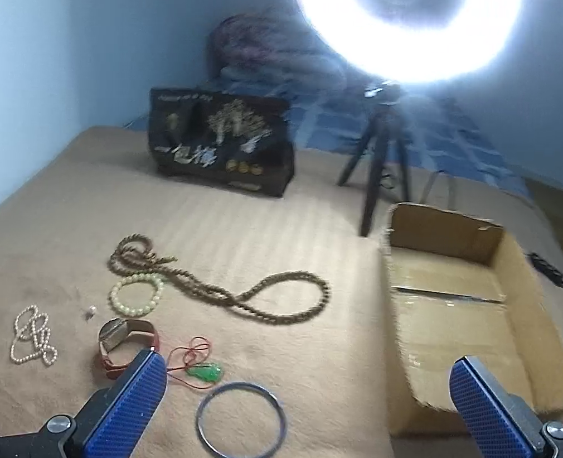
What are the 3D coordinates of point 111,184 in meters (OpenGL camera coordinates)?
(-0.279, 0.075, -0.511)

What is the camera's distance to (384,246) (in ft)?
1.061

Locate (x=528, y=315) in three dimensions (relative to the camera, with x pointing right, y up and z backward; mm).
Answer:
(266, -90, -292)

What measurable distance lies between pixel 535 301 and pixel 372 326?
185 mm

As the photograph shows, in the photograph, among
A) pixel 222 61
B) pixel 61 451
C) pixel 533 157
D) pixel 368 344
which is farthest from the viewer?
pixel 533 157

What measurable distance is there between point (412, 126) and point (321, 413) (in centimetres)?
86.8

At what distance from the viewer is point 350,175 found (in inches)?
21.43

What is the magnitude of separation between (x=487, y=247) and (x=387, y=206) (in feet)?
0.553

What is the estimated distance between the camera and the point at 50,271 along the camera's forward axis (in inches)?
13.75

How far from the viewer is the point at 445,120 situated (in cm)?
104.1

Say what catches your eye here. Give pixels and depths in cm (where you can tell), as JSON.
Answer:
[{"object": "dark metal bangle", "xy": [241, 423]}, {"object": "open cardboard box", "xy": [464, 312], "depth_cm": 33.3}]

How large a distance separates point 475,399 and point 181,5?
114.8 cm

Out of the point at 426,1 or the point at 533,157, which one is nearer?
the point at 426,1

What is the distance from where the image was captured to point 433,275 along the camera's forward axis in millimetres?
378

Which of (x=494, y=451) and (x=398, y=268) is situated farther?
(x=398, y=268)

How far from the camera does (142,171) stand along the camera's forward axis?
551mm

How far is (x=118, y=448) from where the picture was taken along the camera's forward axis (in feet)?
0.225

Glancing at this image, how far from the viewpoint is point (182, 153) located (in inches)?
20.17
